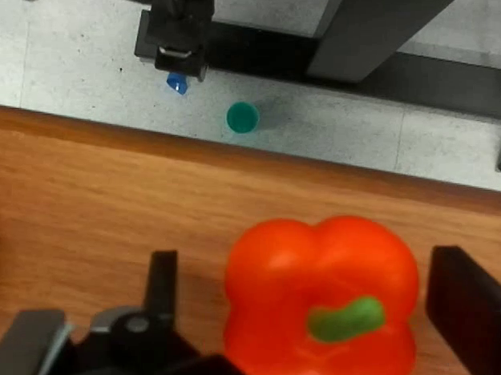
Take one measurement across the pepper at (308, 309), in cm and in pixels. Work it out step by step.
Physical size ≈ 4.8 cm
Edge pixels: (229, 307), (412, 312)
Size in pixels = √((412 − 229)² + (312 − 307)²) = 183 px
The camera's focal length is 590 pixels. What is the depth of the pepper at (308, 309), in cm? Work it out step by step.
Distance from the camera = focal length × physical size / size in pixels = 590 × 4.8 / 183 = 15.5 cm
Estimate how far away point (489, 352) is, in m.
0.14
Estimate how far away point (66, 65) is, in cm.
94.3
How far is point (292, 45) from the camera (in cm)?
87.3
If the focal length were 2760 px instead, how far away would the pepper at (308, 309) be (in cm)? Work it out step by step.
Distance from the camera = focal length × physical size / size in pixels = 2760 × 4.8 / 183 = 72.4 cm
